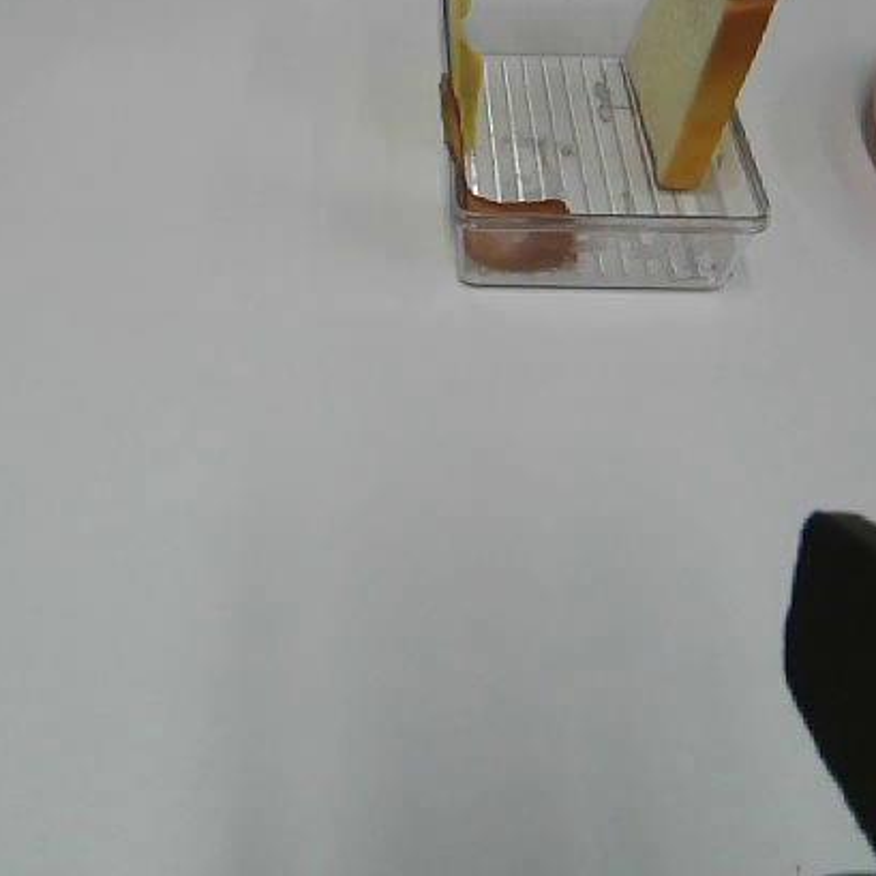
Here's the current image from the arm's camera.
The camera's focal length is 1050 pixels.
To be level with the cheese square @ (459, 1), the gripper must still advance 0.431 metres.
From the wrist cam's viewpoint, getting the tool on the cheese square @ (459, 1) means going up.
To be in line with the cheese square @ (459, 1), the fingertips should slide 0.052 metres to the right.
